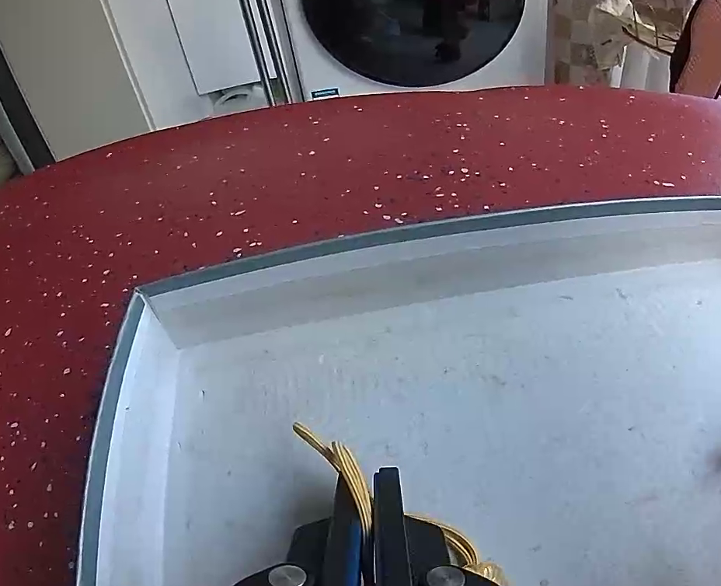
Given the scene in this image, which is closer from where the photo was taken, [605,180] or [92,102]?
[605,180]

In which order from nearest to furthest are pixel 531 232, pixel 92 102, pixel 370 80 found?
1. pixel 531 232
2. pixel 92 102
3. pixel 370 80

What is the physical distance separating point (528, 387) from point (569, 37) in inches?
47.75

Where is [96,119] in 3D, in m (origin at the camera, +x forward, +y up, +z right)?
(0.853, 0.382, -0.547)

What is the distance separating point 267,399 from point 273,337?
2.7 cm

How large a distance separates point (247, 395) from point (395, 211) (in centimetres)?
11.6

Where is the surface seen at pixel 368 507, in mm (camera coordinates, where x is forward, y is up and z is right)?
(103, -49, 2)

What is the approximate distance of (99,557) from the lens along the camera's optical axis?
3.87 inches

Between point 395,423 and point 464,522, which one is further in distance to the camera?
point 395,423

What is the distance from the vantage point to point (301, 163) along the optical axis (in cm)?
27.6

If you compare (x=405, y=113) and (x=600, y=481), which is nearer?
(x=600, y=481)

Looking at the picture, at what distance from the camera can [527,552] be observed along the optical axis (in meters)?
0.11

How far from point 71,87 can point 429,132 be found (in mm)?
875

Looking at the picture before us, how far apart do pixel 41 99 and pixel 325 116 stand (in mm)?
858

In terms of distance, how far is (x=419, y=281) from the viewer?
0.586 ft

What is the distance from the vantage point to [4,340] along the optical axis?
0.22 m

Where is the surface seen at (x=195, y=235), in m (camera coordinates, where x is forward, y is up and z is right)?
(0.244, 0.032, -0.087)

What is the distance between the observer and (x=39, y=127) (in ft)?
2.76

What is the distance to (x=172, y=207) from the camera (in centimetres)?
26.8

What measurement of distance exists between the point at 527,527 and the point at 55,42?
1045 mm

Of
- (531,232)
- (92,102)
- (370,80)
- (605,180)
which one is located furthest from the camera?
(370,80)

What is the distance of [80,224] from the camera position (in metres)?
0.28

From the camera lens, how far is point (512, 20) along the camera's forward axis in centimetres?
96.6
